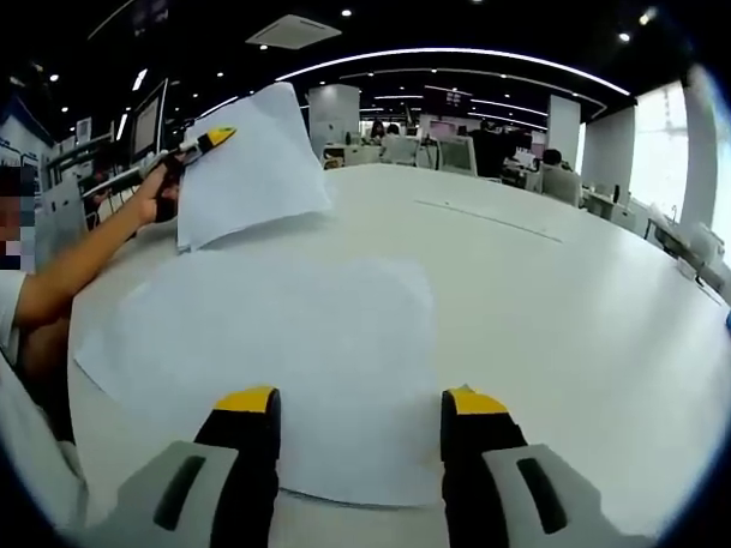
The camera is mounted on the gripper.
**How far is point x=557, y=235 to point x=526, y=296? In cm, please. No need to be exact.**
28 centimeters

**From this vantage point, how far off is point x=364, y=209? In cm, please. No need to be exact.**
41 centimeters

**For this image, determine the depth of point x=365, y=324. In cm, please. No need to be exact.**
17 centimeters

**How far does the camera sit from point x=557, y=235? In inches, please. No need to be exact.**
14 inches

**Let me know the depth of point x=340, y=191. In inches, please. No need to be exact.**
21 inches

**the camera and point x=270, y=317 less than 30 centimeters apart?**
yes

